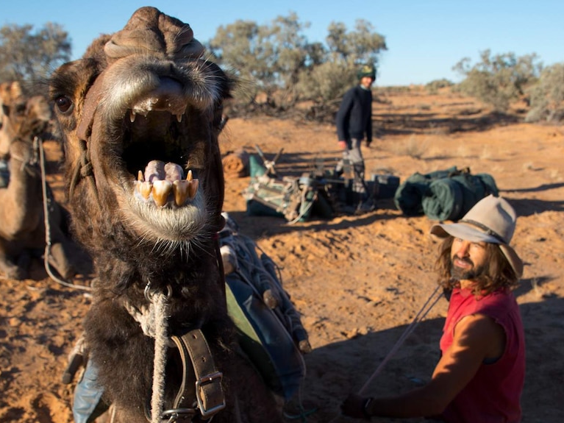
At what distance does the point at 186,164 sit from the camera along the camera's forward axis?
5.79 feet

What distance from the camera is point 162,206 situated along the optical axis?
1.56 m

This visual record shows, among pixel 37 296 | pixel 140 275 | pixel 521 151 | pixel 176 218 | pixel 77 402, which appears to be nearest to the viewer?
pixel 176 218

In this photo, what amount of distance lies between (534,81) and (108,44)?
3308 cm

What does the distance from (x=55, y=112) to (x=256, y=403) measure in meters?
1.58

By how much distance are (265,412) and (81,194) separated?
1.37m

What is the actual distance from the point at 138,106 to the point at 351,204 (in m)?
7.77

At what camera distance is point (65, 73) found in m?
1.86

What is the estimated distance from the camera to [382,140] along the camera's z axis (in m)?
19.4

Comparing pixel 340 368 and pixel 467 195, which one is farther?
pixel 467 195

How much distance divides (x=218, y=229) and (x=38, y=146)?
449 centimetres

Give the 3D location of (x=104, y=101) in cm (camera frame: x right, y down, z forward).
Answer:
(-54, -33, 160)

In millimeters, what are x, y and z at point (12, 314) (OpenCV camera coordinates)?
(-2543, 971, 5027)

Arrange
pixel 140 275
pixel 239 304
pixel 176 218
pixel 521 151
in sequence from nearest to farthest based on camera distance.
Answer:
pixel 176 218
pixel 140 275
pixel 239 304
pixel 521 151

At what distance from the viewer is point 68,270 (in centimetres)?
588

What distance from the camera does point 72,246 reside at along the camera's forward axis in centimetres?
657

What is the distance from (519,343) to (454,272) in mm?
527

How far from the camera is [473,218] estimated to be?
3.21 m

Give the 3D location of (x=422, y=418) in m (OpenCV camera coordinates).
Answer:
(1.01, 1.49, 3.81)

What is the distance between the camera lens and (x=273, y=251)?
7087 mm

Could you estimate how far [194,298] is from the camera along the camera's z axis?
1913 millimetres

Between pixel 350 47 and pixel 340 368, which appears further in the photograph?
pixel 350 47
